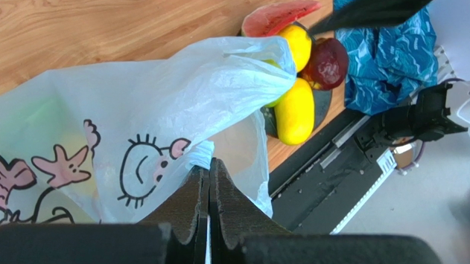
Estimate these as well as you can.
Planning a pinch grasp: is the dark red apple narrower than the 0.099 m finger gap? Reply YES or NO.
YES

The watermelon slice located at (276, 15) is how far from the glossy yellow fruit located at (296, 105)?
0.139 m

